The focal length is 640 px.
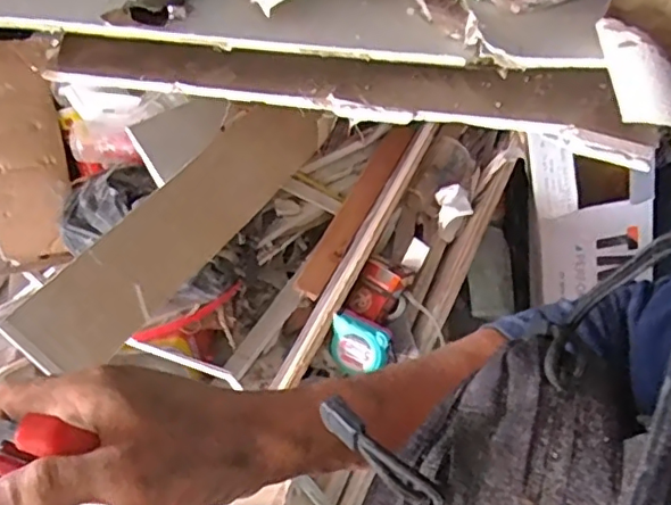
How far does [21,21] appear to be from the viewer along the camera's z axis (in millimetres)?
679

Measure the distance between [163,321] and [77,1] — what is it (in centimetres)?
39.7

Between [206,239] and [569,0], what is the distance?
0.527m

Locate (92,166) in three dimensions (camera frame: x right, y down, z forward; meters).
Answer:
(-0.346, -0.123, 0.922)

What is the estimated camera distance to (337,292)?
0.755 meters

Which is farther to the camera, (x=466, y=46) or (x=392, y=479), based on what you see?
(x=466, y=46)

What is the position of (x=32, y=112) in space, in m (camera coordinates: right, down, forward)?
(-0.410, -0.190, 0.876)

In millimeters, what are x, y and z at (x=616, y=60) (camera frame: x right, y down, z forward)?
(284, -193, 640)

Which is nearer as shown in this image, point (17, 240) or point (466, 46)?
point (466, 46)

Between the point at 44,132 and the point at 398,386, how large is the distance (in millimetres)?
740

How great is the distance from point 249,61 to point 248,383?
1.502ft

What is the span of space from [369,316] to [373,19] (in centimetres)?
35.8

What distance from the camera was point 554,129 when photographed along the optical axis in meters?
0.688

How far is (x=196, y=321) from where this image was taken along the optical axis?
2.784 feet

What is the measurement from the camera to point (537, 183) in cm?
89.6

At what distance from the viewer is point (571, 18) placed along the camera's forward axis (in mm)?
732

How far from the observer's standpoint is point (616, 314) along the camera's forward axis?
14.00 inches

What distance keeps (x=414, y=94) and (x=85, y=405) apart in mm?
560

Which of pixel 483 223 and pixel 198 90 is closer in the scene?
pixel 198 90

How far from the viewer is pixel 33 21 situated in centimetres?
68.3

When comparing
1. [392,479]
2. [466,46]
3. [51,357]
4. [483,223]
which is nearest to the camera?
[392,479]

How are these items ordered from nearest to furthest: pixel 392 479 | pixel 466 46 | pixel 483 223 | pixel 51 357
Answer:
pixel 392 479 → pixel 51 357 → pixel 466 46 → pixel 483 223

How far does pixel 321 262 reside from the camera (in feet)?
3.013
